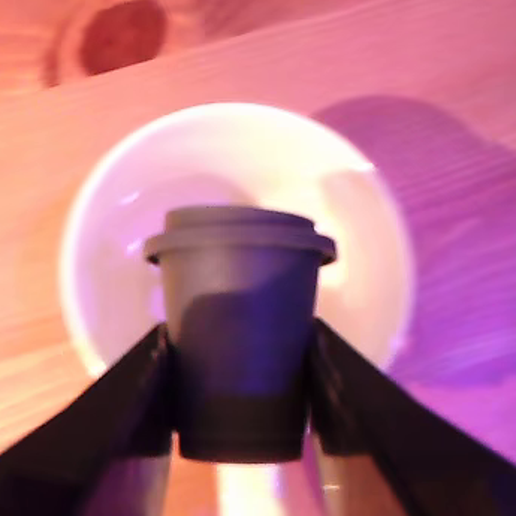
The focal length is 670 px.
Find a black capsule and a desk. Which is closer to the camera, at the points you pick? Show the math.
Black capsule: at (240, 329), depth ~ 10.8 cm
Desk: at (506, 21), depth ~ 26.3 cm
Compare the depths: 10.8 < 26.3
Closer to the camera: black capsule
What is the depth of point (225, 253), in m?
0.108
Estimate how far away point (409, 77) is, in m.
0.259
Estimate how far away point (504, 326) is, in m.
0.236
